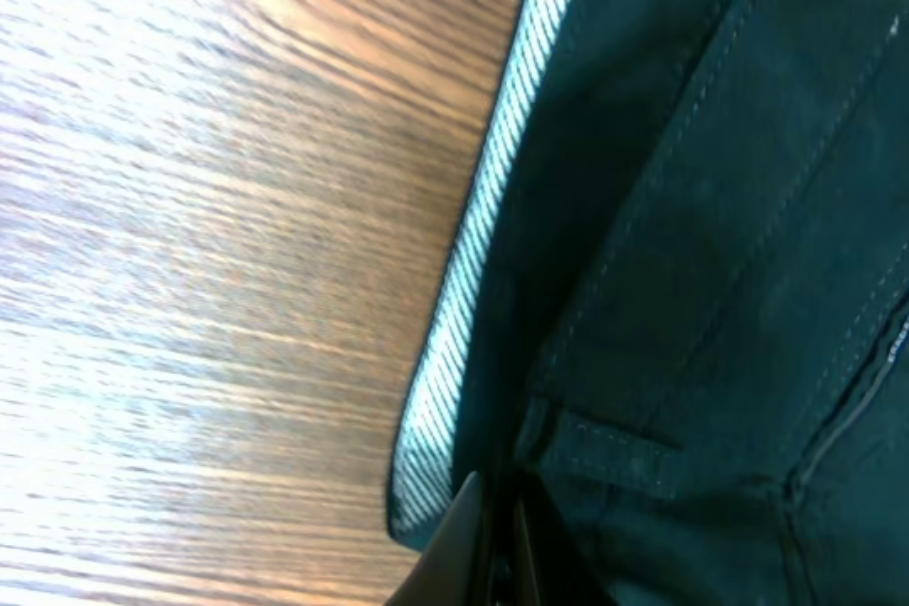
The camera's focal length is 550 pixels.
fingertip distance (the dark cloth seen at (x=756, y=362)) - 9 centimetres
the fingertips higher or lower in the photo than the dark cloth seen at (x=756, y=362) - lower
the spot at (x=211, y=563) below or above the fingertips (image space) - below
